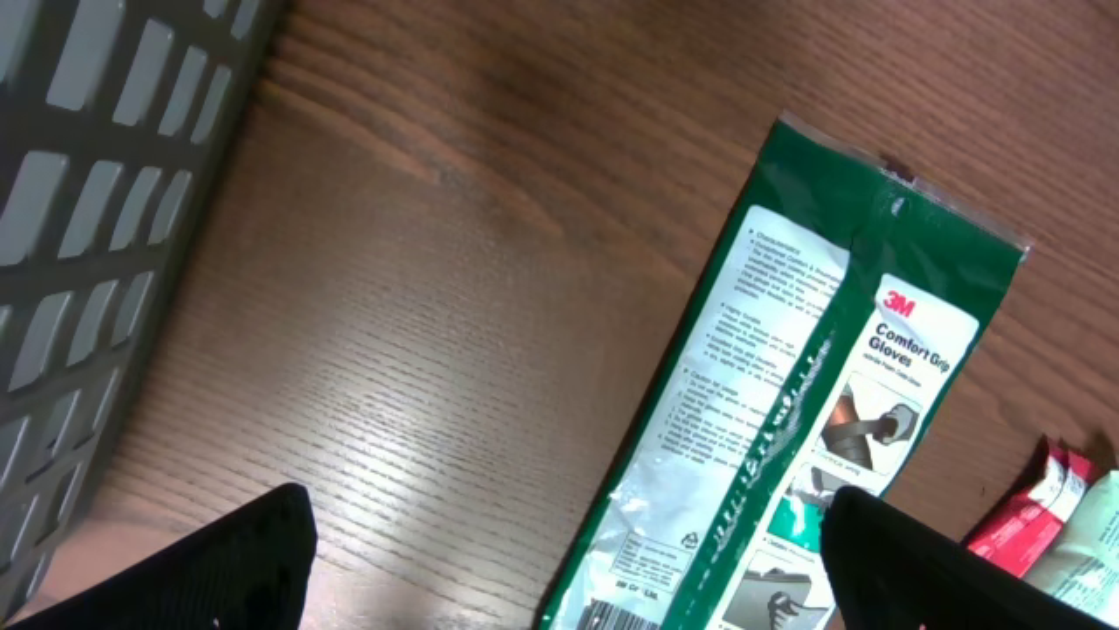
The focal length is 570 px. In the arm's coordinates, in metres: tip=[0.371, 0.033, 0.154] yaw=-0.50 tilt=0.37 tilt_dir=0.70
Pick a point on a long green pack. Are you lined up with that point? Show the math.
Long green pack: at (852, 287)
Where the gripper would land: (511, 352)
Error right in the image ≈ 0.151 m
Error up in the image ≈ 0.030 m
Image right, in the arm's axes = (cos(yaw), sin(yaw)) = (cos(-0.50), sin(-0.50)) = (0.878, -0.479)
Image up, in the arm's axes = (-sin(yaw), cos(yaw)) = (0.479, 0.878)
Move = error right × image right + error up × image up = 0.151 × (0.878, -0.479) + 0.030 × (0.479, 0.878) = (0.147, -0.046) m
Target = tip + move = (0.371, 0.033) + (0.147, -0.046) = (0.518, -0.013) m
Length of the move = √(0.147² + (-0.046)²) = 0.154 m
Lined up (within 0.02 m)? 0.154 ≥ 0.02, so no
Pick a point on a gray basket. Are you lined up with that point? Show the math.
Gray basket: at (126, 70)
Where the gripper would land: (511, 352)
Error right in the image ≈ -0.097 m
Error up in the image ≈ 0.087 m
Image right, in the arm's axes = (cos(yaw), sin(yaw)) = (cos(-0.50), sin(-0.50)) = (0.878, -0.479)
Image up, in the arm's axes = (-sin(yaw), cos(yaw)) = (0.479, 0.878)
Move = error right × image right + error up × image up = -0.097 × (0.878, -0.479) + 0.087 × (0.479, 0.878) = (-0.043, 0.123) m
Target = tip + move = (0.371, 0.033) + (-0.043, 0.123) = (0.328, 0.156) m
Length of the move = √((-0.043)² + 0.123²) = 0.130 m
Lined up (within 0.02 m)? 0.130 ≥ 0.02, so no
